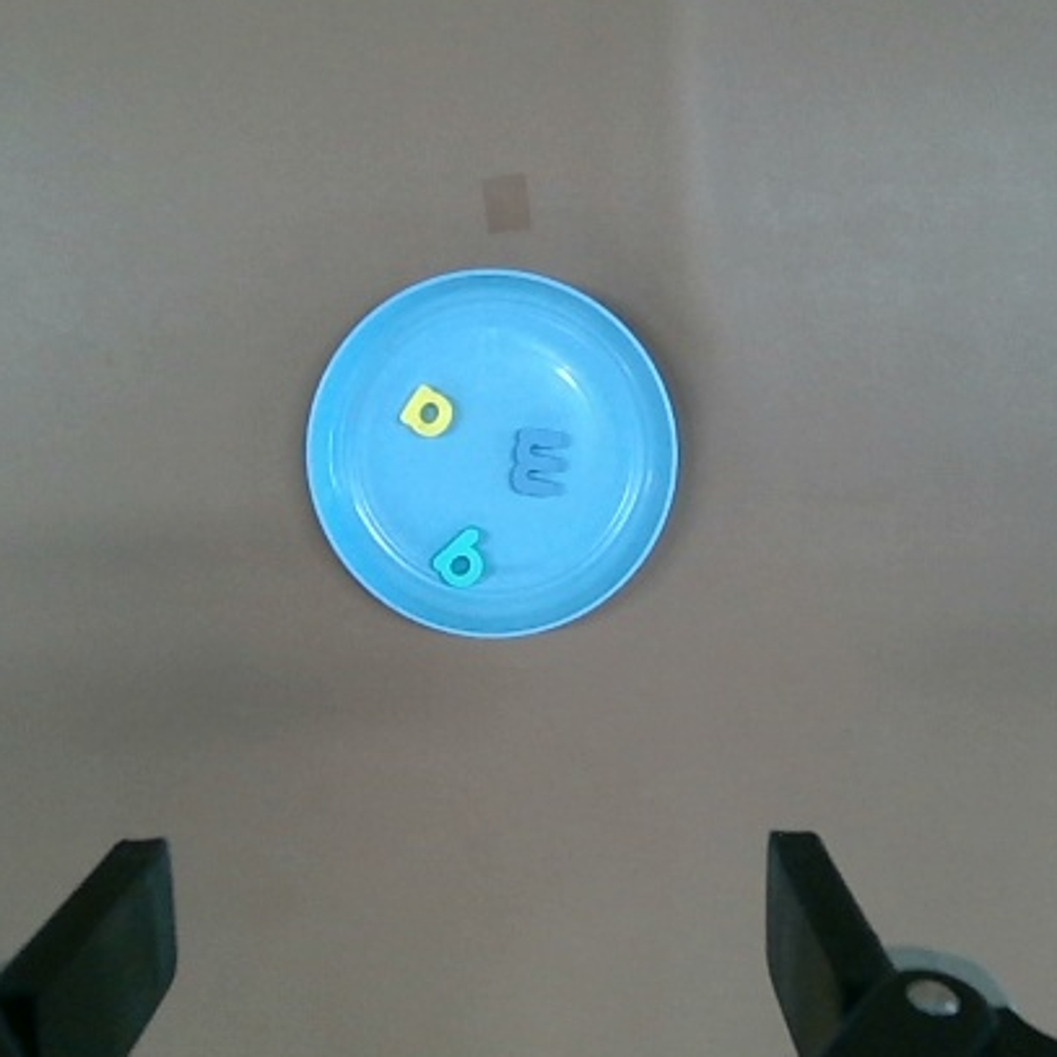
> Guess how far the blue plate located at (492,450) is from the lens. Give it in centimeters.
55.6 cm
> Can I get the width of the blue plate located at (492,450), in centimeters?
19.8 cm
